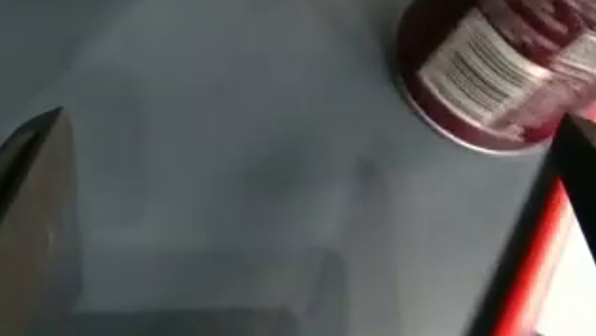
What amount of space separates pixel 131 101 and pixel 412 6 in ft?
0.296

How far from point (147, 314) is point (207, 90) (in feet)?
0.216

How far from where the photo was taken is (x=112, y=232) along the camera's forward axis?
0.517 feet

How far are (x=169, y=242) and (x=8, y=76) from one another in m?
0.065

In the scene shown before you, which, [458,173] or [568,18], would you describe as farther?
[458,173]

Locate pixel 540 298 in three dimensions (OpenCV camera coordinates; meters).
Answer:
(0.070, 0.038, 0.183)

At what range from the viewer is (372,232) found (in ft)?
0.570

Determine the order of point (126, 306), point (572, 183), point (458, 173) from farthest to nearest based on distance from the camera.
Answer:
point (458, 173) > point (126, 306) > point (572, 183)

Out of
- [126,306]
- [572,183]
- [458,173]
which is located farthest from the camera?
[458,173]

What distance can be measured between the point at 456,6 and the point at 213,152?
0.250 feet

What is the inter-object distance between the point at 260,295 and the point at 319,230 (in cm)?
2.4

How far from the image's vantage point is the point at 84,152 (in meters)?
0.164

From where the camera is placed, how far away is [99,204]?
0.160 m

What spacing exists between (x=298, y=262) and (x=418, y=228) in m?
0.037

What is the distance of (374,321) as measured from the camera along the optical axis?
0.537 feet

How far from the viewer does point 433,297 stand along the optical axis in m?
0.170

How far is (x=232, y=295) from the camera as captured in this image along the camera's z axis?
0.158 meters

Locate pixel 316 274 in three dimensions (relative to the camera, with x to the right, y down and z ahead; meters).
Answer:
(0.004, 0.028, 0.165)

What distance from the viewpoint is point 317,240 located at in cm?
16.9

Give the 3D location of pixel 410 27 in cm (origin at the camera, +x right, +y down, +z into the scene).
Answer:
(3.4, -4.2, 19.0)

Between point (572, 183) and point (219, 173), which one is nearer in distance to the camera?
point (572, 183)

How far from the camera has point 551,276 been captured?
188 millimetres
